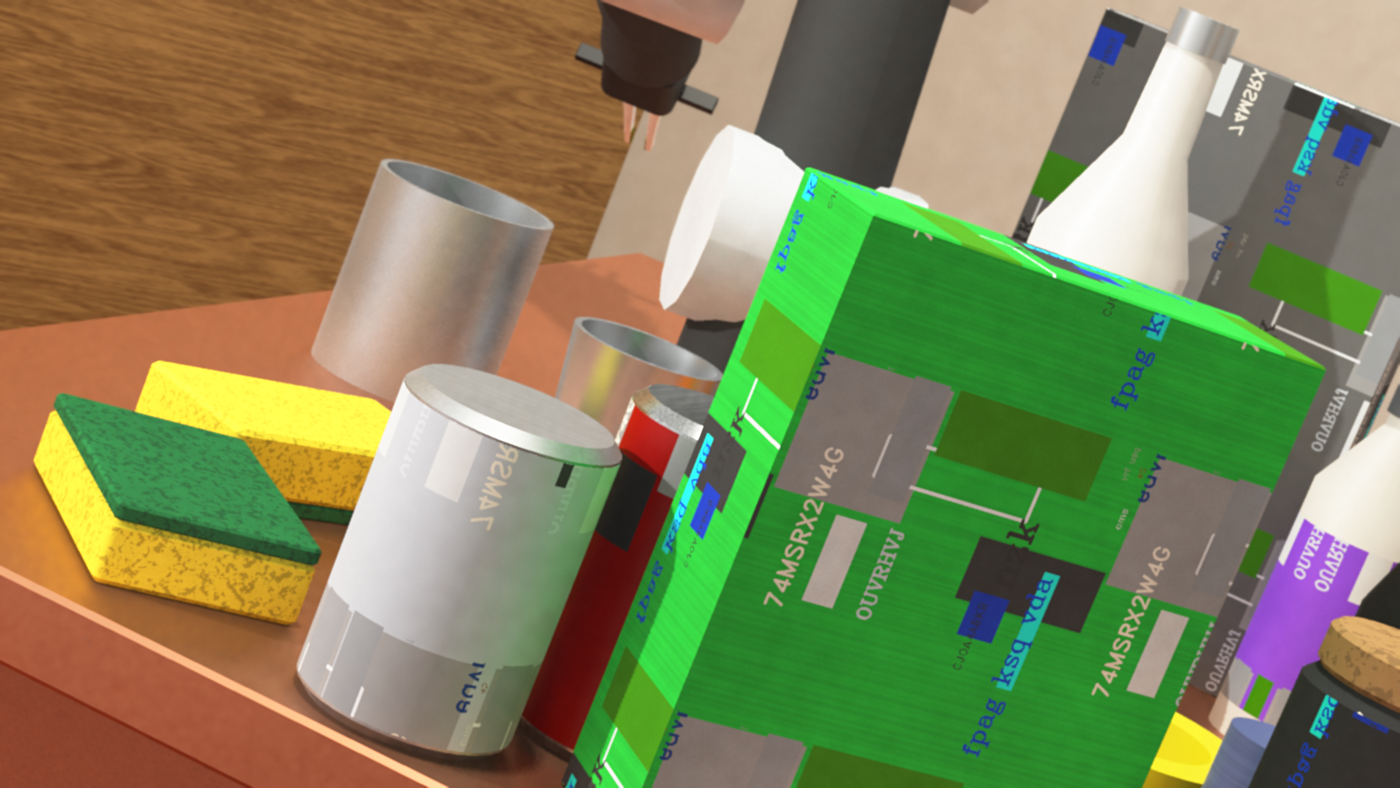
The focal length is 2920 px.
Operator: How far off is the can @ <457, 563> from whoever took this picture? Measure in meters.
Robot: 0.90 m
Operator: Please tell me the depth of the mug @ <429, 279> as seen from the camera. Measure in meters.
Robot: 1.34 m
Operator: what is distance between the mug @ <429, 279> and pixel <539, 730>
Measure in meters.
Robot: 0.41 m
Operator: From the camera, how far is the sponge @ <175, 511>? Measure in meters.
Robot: 0.97 m
